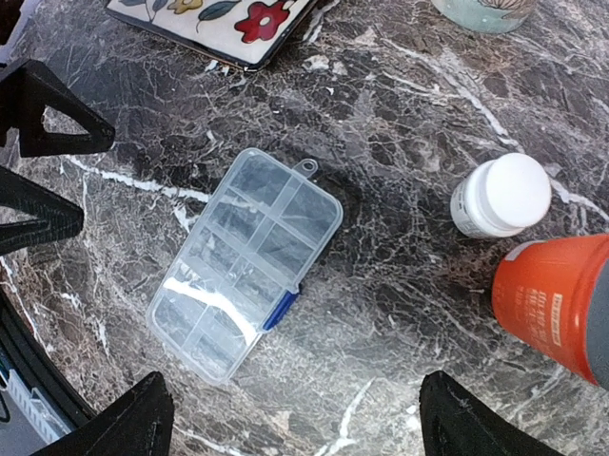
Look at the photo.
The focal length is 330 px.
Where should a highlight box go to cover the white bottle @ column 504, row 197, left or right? Right
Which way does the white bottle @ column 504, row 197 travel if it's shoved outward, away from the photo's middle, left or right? Right
